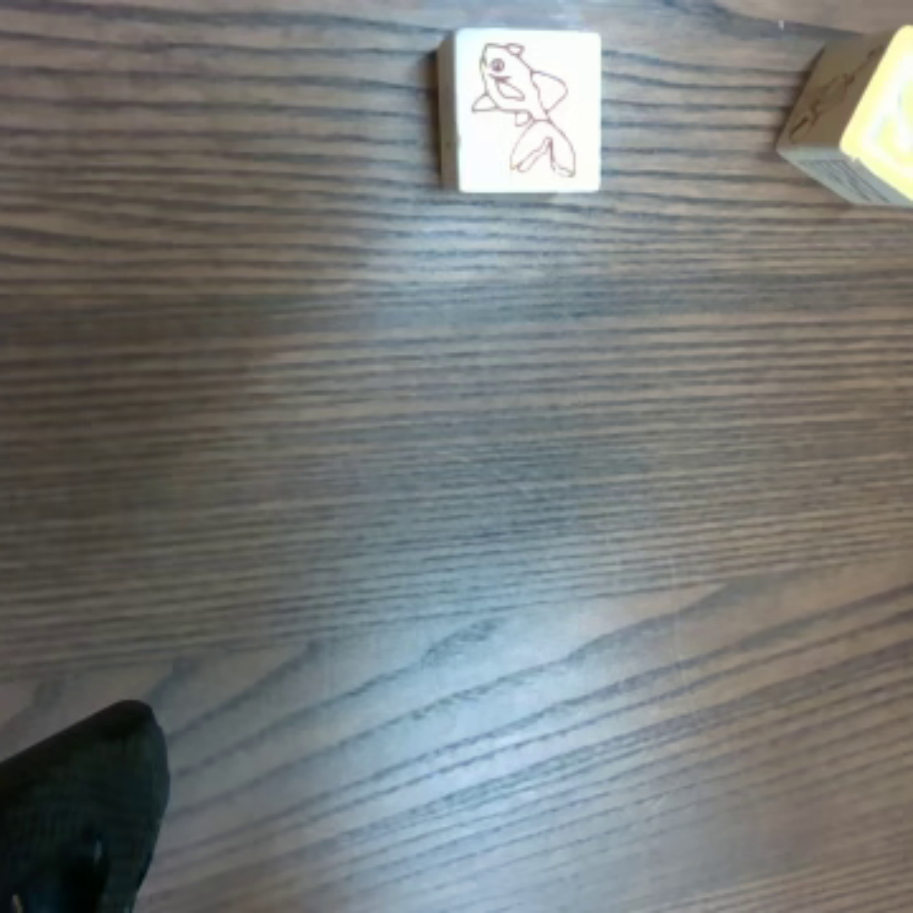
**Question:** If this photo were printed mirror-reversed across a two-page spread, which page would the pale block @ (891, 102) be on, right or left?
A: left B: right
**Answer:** A

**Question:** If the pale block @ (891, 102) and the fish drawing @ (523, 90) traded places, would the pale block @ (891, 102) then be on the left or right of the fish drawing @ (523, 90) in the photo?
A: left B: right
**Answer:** A

